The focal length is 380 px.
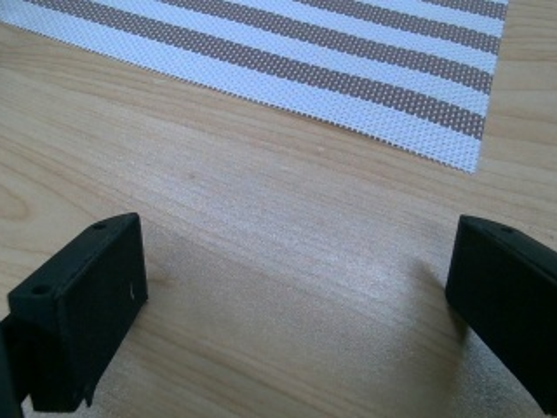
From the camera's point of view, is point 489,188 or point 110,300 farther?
point 489,188

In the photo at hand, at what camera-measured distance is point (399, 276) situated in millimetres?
106

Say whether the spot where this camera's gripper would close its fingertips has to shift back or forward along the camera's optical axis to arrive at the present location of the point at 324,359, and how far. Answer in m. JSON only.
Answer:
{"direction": "back", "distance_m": 0.018}

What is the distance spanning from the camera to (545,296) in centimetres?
6.4

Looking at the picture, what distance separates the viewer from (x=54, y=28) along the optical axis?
0.15 metres

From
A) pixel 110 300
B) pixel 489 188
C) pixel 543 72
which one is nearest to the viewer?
pixel 110 300

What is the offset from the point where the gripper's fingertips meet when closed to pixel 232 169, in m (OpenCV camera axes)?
(-0.019, -0.019, 0.008)

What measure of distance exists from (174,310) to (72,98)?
0.09 metres

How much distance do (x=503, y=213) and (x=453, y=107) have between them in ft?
0.14

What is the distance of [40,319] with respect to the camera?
5.5 cm

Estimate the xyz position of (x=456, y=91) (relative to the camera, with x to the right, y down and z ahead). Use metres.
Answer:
(0.065, -0.043, 0.140)

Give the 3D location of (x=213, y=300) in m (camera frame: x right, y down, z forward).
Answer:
(-0.018, 0.024, 0.100)

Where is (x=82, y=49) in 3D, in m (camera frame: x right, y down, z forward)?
(-0.077, -0.063, 0.145)

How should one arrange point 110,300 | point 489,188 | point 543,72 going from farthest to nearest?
point 543,72, point 489,188, point 110,300

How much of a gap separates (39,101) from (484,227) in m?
0.14

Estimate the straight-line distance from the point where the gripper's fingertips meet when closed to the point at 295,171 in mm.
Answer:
20

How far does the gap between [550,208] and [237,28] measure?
0.421 ft

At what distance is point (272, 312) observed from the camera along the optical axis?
100 mm

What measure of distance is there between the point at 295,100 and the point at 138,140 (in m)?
0.06

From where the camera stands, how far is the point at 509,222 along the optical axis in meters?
0.12

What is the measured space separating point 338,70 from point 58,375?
5.07 inches

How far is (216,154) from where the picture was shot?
0.404ft

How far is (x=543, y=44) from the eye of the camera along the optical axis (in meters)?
0.15

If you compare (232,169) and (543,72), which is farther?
(543,72)

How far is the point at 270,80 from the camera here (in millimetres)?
139

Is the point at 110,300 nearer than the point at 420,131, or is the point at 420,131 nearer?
the point at 110,300

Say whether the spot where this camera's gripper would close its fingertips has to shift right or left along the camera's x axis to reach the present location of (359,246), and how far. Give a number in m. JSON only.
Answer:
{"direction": "right", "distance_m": 0.019}
